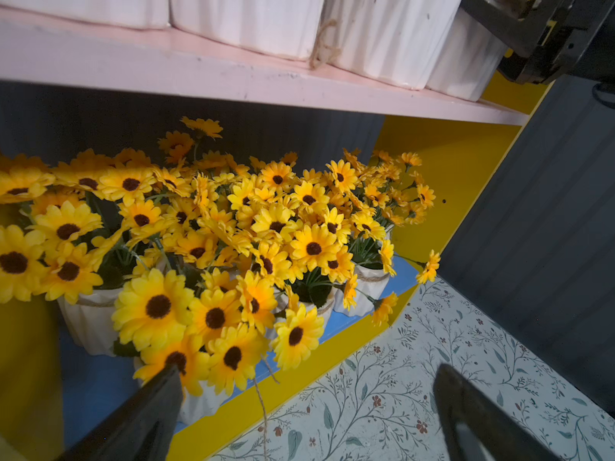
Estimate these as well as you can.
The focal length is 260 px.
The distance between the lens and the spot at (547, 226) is 23in.
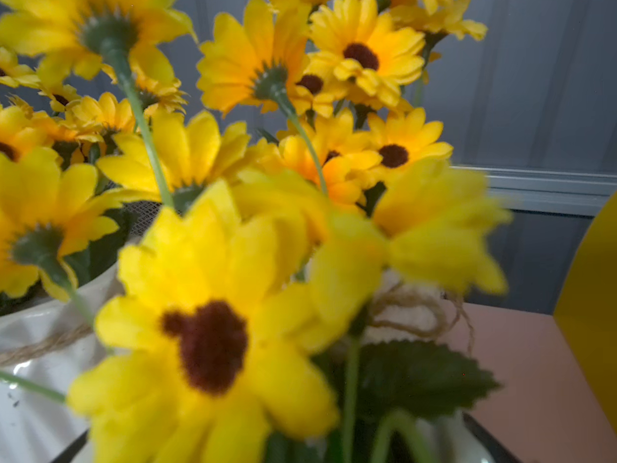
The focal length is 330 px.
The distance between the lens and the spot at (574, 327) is 8in.
